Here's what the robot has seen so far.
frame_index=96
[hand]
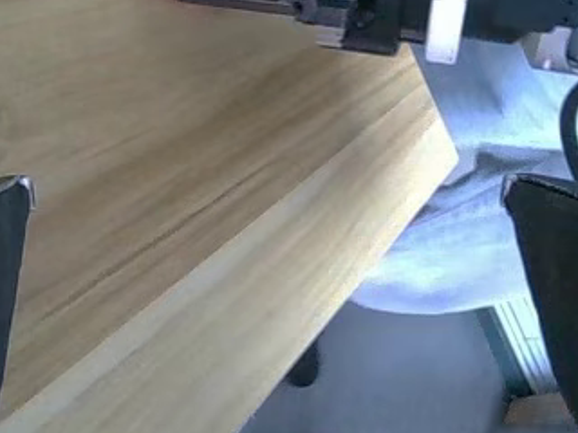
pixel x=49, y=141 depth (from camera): 21.0 cm
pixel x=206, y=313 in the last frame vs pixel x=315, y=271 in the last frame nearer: pixel x=206, y=313 in the last frame
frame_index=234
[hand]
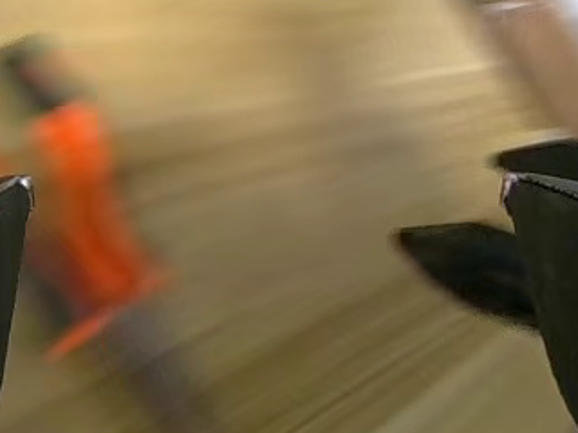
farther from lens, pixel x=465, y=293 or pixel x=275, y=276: pixel x=275, y=276
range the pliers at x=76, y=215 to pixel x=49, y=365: 4.7 cm
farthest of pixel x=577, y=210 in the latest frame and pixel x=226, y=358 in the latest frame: pixel x=226, y=358 in the latest frame
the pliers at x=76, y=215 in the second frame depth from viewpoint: 22.1 cm
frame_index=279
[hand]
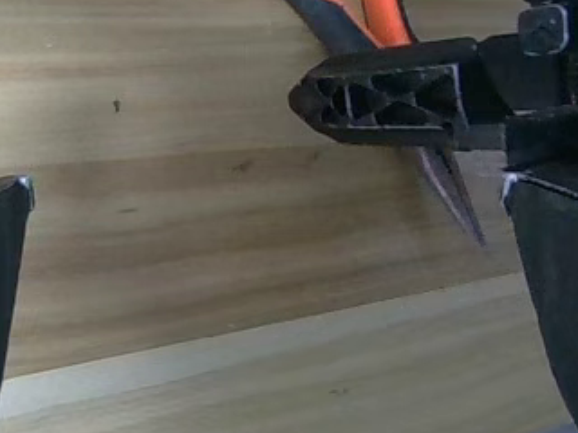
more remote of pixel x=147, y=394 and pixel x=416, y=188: pixel x=416, y=188
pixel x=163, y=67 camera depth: 23.2 cm
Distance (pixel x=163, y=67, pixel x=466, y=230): 12.3 cm
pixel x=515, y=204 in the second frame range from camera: 11.2 cm
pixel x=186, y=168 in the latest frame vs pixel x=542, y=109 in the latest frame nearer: pixel x=542, y=109 in the latest frame
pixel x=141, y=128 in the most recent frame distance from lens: 22.3 cm
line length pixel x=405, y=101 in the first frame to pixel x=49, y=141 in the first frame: 25.4 cm
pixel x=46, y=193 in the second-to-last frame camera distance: 22.0 cm
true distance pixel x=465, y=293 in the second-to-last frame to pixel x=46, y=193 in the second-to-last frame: 13.0 cm
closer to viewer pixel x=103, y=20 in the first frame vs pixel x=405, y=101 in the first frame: pixel x=103, y=20 in the first frame
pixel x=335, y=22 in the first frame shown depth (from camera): 22.3 cm
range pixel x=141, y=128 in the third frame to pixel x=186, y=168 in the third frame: 1.9 cm
